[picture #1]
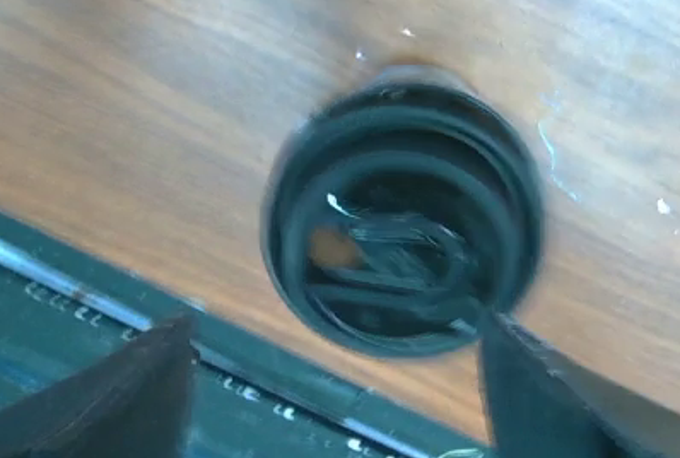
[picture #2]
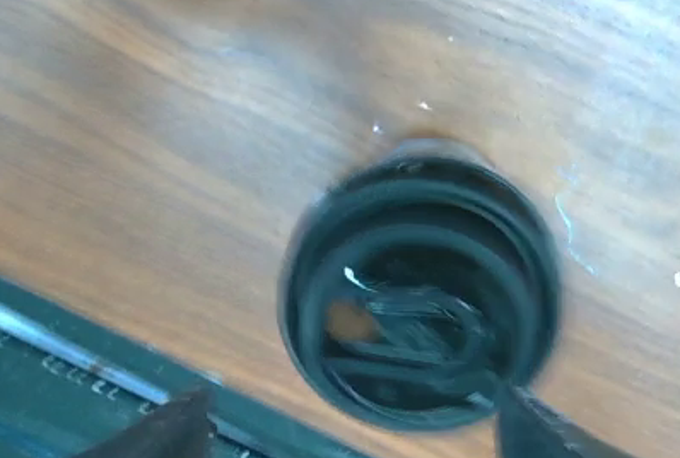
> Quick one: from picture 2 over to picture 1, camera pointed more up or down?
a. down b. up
a
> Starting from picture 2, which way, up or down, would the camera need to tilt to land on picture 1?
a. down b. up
a
